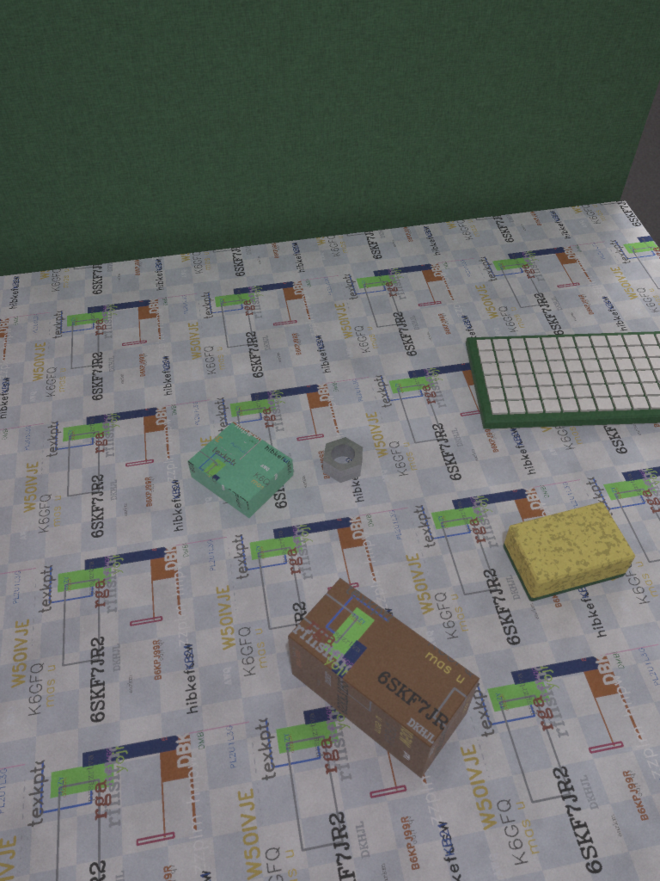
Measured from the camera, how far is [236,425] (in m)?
0.804

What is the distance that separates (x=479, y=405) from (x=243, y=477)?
27.3 cm

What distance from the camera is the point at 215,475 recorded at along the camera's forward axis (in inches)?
30.10

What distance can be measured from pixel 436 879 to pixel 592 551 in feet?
0.989

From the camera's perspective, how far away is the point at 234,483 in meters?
0.758

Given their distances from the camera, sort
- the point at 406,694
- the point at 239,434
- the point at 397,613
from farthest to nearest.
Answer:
the point at 239,434, the point at 397,613, the point at 406,694

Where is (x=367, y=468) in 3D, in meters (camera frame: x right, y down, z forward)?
(0.039, 0.029, 0.804)

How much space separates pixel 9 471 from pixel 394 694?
0.471 meters

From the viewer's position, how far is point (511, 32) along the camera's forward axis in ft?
2.969

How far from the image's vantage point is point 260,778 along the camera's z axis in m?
0.615

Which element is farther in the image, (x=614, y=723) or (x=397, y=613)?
(x=397, y=613)

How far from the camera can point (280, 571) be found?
2.394ft

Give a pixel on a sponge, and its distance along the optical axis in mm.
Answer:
(567, 551), 699 mm

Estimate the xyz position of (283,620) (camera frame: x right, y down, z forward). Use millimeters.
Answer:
(-42, 162, 699)

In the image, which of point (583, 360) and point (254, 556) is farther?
point (583, 360)

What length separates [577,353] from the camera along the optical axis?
882 mm

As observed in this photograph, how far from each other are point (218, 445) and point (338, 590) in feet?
0.755

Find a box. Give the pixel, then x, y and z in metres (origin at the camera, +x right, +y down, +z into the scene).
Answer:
[241, 468], at (-0.088, 0.028, 0.769)

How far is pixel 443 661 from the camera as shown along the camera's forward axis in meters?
0.592
